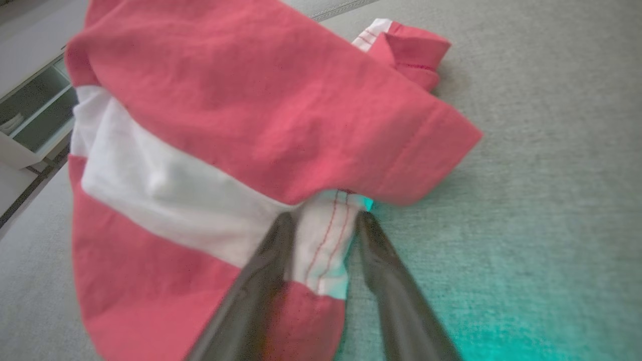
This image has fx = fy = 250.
Operator: How much distance separates the camera from point (582, 82)?
Robot: 0.095 metres
Operator: Depth reading at point (434, 205)?
Robot: 0.093 metres
Operator: Work out how much farther point (450, 63) lies from the camera than point (458, 287) does.
Robot: 0.053 metres
Operator: If I'm looking through this camera, how far away is point (520, 229)?
Robot: 0.078 metres
Operator: i need the depth for point (510, 217)
Robot: 0.081 metres
Operator: What is the Euclidean distance between point (450, 63) and point (520, 229)?
Robot: 0.098 metres
Operator: Camera distance of point (462, 203)?
Robot: 0.090 metres
